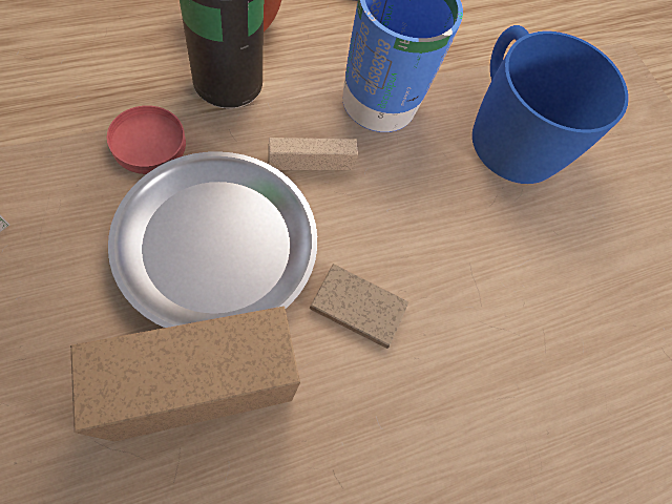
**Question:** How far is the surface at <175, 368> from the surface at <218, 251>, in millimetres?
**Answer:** 111

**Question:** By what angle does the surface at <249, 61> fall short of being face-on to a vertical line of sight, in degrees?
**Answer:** 90

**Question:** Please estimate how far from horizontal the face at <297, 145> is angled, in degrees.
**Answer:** 0

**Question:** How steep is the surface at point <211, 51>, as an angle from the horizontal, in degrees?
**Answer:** 90

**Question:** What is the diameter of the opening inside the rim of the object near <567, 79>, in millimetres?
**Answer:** 84

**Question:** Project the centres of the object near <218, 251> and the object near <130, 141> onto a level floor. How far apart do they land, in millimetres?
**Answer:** 96

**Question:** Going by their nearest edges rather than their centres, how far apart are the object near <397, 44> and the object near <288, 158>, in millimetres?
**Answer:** 28

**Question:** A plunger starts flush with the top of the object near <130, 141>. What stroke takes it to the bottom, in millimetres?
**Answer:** 8

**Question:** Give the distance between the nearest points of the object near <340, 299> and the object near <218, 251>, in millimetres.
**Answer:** 11

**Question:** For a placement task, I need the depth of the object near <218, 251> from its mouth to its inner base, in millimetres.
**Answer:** 11

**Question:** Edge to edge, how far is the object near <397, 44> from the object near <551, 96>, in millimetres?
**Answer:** 39

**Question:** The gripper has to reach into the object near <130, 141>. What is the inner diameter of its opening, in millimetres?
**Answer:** 50

